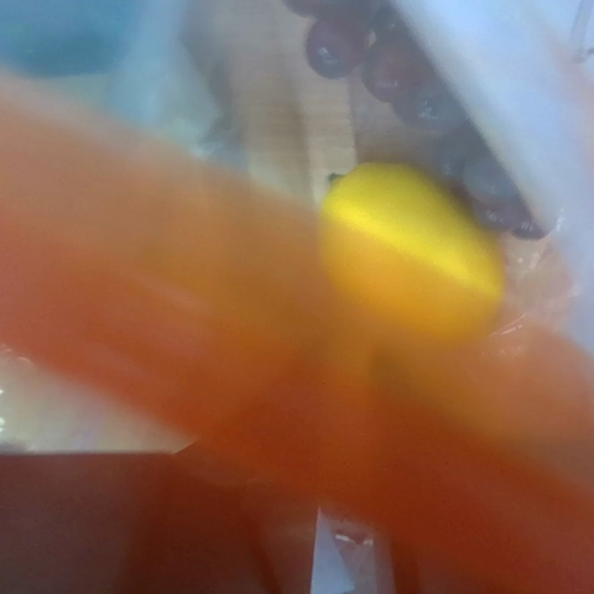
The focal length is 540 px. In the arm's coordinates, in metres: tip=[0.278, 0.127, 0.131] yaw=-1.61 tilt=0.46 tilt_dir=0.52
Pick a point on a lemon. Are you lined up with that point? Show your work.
Lemon: at (411, 260)
Spot straight below the gripper: (399, 234)
Offset right in the image ≈ 0.005 m
Offset up in the image ≈ -0.012 m
Image right, in the arm's axes = (cos(yaw), sin(yaw)) = (cos(-1.61), sin(-1.61)) = (-0.039, -0.999)
Image up, in the arm's axes = (-sin(yaw), cos(yaw)) = (0.999, -0.039)
Move = offset right × image right + offset up × image up = 0.005 × (-0.039, -0.999) + (-0.012) × (0.999, -0.039) = (-0.012, -0.005) m
Goal = tip + move = (0.278, 0.127) + (-0.012, -0.005) = (0.266, 0.122) m
Distance to move = √((-0.012)² + (-0.005)²) = 0.013 m
Lined up (within 0.02 m)? 0.013 < 0.02, so yes
